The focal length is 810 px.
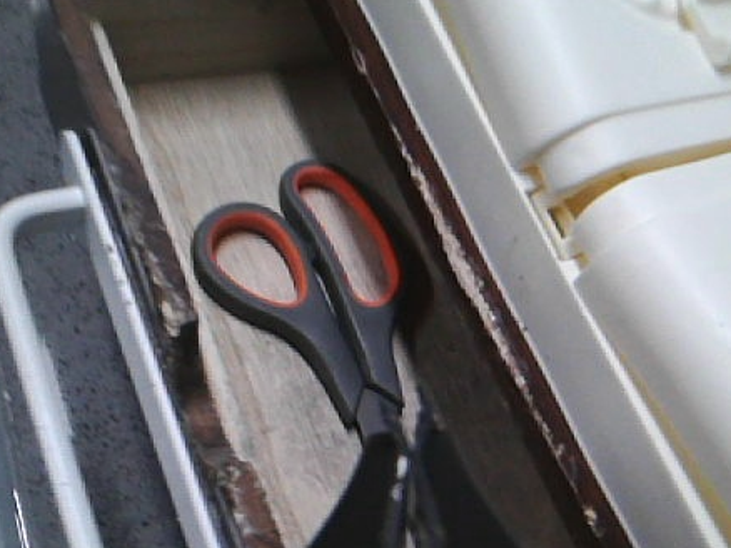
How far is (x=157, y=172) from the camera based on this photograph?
30.7cm

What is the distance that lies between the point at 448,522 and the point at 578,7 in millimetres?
163

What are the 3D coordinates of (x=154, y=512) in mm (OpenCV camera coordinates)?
(-94, 106, 374)

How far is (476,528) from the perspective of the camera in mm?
86

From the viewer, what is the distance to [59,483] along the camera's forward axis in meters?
0.217

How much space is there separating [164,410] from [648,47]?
16.1 cm

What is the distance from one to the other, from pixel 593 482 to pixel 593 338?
0.040 metres

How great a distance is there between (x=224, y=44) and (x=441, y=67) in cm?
12.0

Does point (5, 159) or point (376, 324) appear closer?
point (376, 324)

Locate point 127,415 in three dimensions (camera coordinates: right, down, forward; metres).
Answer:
(-0.110, 0.065, 0.387)

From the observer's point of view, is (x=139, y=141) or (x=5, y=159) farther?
(x=5, y=159)

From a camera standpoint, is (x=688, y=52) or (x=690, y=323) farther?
(x=688, y=52)

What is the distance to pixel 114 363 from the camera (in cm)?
39.5

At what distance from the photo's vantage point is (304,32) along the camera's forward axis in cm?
32.7

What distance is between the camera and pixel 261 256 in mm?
306

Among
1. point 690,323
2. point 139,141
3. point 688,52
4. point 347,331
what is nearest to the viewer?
point 690,323

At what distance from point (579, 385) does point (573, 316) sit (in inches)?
0.73

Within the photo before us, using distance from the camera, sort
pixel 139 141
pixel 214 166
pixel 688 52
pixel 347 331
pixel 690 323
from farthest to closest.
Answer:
1. pixel 214 166
2. pixel 347 331
3. pixel 139 141
4. pixel 688 52
5. pixel 690 323

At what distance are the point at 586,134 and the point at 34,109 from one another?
33.0cm

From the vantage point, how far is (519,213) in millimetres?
214

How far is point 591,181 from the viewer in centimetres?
20.3

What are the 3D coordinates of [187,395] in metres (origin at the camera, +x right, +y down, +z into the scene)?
(-0.048, 0.033, 0.224)

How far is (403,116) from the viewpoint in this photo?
0.246m
